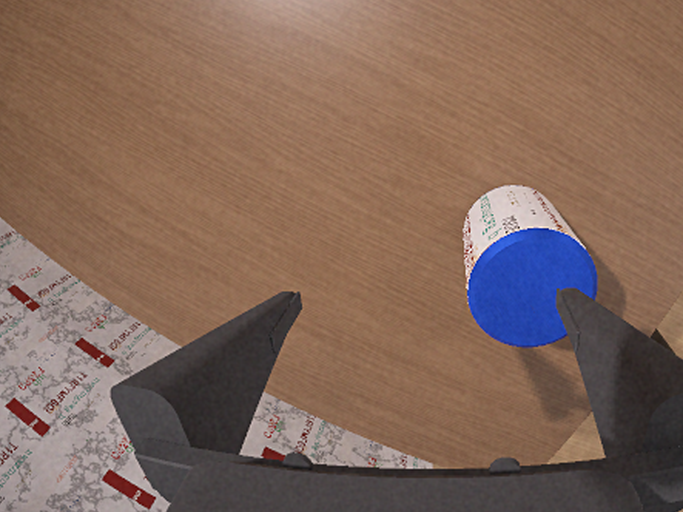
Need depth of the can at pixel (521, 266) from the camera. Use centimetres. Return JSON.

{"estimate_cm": 23.0}

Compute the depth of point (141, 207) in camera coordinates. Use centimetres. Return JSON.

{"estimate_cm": 40.2}

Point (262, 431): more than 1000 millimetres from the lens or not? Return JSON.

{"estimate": false}

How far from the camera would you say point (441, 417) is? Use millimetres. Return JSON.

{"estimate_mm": 412}

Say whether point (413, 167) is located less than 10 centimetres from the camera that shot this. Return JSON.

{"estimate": false}

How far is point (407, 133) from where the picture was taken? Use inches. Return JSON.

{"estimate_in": 12.8}

